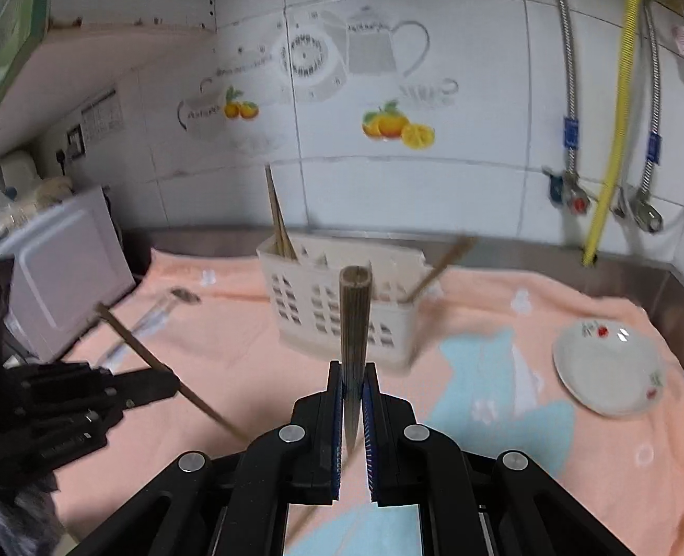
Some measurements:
Operator: i need the depth for the point at (564,174)
Tell me briefly.
Robot: Maybe 334mm.
Operator: depth from camera for the point at (339,174)
Answer in a sentence.
Robot: I'd estimate 463mm.
Operator: camera to the point at (436,196) longer than camera to the point at (161,444)? (yes/no)
Robot: yes
Operator: depth of the point at (409,67)
Tell me briefly.
Robot: 352mm, roughly.
Operator: I'd like to know the distance between the point at (254,150) and the point at (436,196). Tell me briefly.
Robot: 292mm or so.
Operator: what is distance of the point at (102,282) to the camera
Tell me briefly.
Robot: Depth: 544mm.
Operator: What depth does the camera see the point at (254,150) at? Tell me briefly.
Robot: Approximately 478mm.
